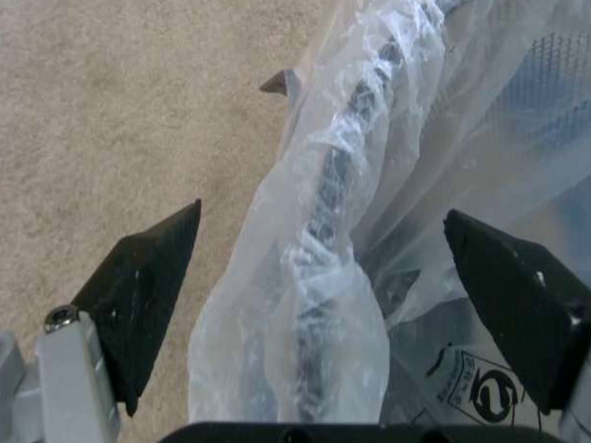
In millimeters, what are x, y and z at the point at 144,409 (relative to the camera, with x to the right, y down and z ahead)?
(-153, 143, 315)

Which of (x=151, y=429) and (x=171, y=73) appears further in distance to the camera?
(x=171, y=73)

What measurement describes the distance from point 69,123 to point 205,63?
170mm

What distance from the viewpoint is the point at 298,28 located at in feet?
1.34

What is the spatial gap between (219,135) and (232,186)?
5.2 cm

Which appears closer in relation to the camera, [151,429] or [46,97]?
[151,429]

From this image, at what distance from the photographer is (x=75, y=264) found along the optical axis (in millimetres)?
338

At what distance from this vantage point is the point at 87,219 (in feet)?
1.14

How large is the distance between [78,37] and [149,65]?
9.8 centimetres

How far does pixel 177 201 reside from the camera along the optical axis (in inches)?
14.17

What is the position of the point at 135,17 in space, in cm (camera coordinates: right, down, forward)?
(-20.8, -20.0, 40.3)

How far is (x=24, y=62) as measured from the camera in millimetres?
387

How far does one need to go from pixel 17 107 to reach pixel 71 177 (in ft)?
0.34

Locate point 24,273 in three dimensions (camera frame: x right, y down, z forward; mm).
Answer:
(-291, 42, 332)

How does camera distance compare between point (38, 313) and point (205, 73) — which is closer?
point (38, 313)

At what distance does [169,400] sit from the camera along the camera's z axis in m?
0.32

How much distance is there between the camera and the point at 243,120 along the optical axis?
0.38m

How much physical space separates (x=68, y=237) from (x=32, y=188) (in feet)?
0.21

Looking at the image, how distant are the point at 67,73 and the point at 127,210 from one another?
16.1 centimetres

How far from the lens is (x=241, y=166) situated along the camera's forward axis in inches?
14.69

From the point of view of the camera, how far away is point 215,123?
0.38 m
